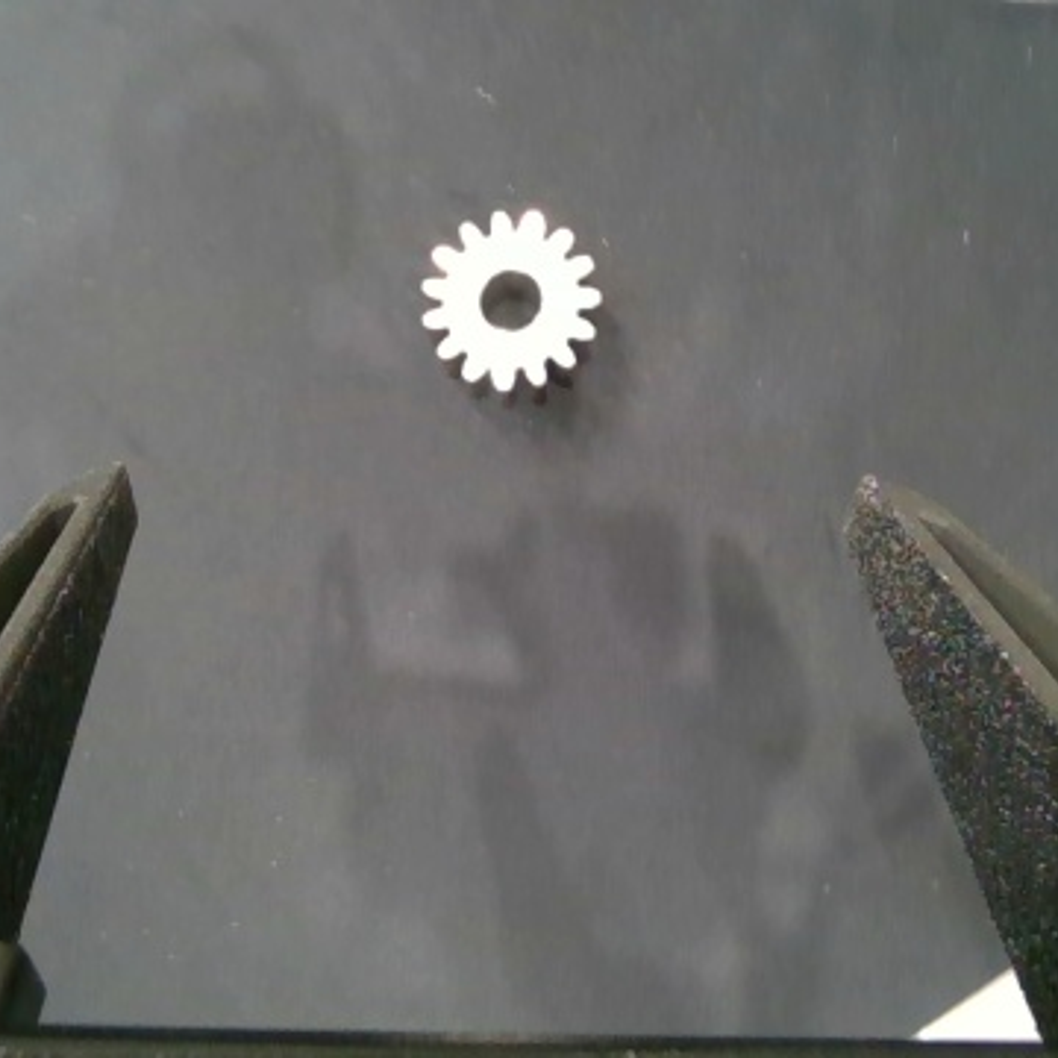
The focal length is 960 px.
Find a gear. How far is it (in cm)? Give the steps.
Pixel: (512, 260)
Edges: (432, 330), (590, 273)
Size in the image = √((590 - 432)² + (330 - 273)²) = 168 px
True size ≈ 4.2 cm
Depth = focal length · true size / size in the image = 960 · 4.2 / 168 = 24.0 cm
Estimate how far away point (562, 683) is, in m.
0.26
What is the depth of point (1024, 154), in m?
0.23
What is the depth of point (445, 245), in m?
0.25
